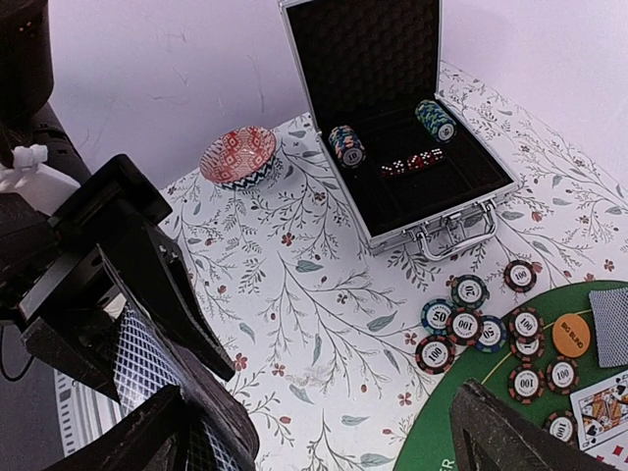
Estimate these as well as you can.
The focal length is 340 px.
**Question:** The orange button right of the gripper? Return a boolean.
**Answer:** True

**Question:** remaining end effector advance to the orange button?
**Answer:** Roughly 137 millimeters ahead of the tips.

